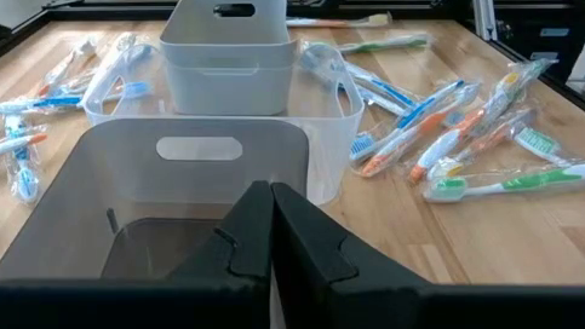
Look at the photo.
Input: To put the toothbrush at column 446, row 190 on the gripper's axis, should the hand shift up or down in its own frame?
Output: down
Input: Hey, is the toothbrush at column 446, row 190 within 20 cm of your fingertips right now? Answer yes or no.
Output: no
